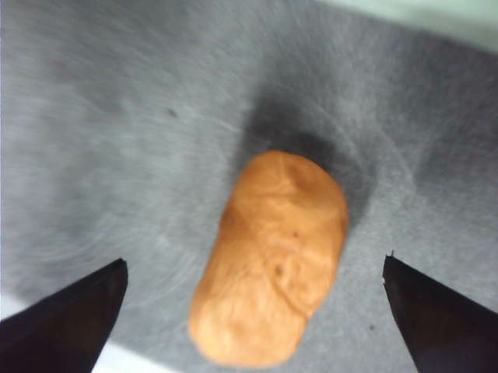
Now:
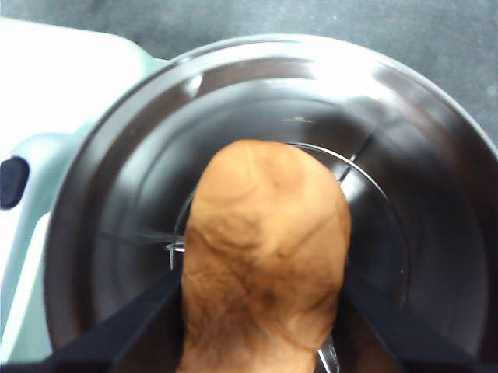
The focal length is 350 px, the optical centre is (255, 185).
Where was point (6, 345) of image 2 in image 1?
out of view
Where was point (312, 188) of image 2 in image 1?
moved
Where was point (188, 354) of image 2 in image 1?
moved
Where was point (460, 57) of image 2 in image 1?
out of view
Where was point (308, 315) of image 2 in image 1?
moved
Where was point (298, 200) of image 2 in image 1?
moved
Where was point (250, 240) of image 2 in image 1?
moved
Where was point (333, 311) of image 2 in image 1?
on the gripper
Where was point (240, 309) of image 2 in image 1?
moved
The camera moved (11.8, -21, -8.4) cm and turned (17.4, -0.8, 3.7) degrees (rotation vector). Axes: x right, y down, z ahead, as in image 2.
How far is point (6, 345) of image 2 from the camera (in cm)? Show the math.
Same point in image 1: out of view, so can't triangulate
Depth: about 16.2 cm
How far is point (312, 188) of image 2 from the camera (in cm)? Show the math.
Same point in image 1: it moved, so can't triangulate
Depth: about 9.4 cm
